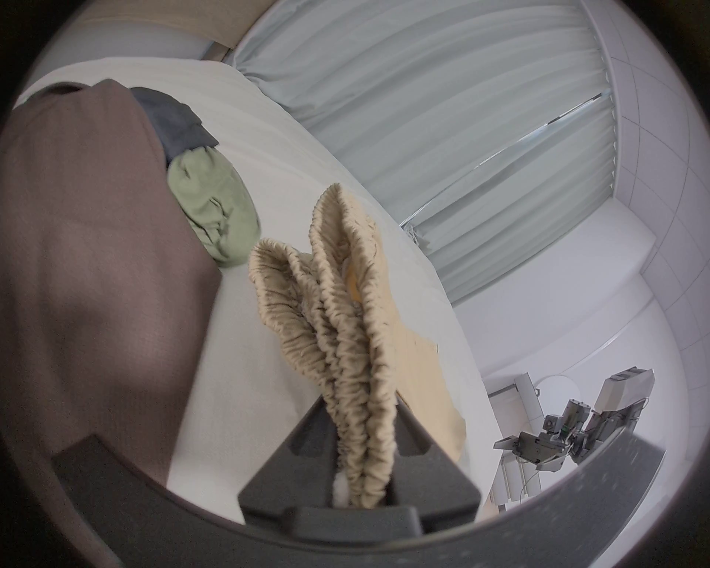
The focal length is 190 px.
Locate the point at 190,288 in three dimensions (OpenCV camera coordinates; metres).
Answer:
(-0.116, 0.003, 0.109)

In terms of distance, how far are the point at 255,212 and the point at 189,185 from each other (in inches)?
2.98

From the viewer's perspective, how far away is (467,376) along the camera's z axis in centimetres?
64.7

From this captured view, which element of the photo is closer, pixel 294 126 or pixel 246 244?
pixel 246 244

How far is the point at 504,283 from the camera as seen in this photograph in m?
1.79

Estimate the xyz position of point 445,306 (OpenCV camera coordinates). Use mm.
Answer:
(513, 124, 1023)

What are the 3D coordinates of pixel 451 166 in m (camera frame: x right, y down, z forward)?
(0.604, -0.737, 1.010)

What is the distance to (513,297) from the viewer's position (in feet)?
5.57

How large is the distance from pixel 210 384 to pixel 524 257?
2438 mm

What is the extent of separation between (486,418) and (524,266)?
6.110ft

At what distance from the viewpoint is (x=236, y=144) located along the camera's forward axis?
9.82 inches

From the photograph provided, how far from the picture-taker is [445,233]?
140.2 cm

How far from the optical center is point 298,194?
33.6 centimetres

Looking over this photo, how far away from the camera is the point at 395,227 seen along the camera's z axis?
109.2 cm

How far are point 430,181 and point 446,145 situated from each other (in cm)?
24.6

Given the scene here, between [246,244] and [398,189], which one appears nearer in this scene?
[246,244]

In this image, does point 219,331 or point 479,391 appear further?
point 479,391

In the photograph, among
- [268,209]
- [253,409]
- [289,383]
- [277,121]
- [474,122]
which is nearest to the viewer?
[253,409]

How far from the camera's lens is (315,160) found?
56.1cm

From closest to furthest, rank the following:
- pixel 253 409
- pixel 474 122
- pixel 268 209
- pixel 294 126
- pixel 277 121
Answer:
pixel 253 409, pixel 268 209, pixel 277 121, pixel 294 126, pixel 474 122

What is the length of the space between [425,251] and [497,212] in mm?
684

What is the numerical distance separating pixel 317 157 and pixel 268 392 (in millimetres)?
735

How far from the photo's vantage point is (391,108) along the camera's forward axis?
0.76m
